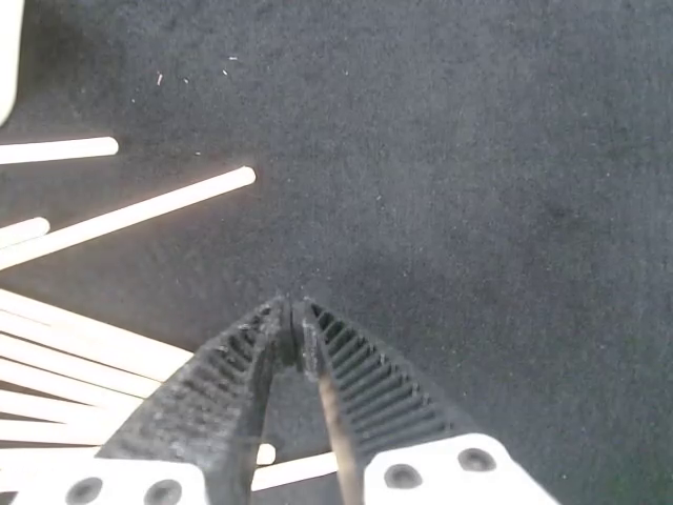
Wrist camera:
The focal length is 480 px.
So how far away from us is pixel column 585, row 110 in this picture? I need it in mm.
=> 168 mm
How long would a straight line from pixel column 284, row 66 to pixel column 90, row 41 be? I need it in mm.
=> 66 mm
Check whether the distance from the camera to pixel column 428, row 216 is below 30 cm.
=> Yes
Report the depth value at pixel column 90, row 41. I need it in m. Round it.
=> 0.16 m
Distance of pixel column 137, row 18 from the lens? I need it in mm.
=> 165 mm
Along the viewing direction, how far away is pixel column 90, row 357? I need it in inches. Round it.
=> 6 in
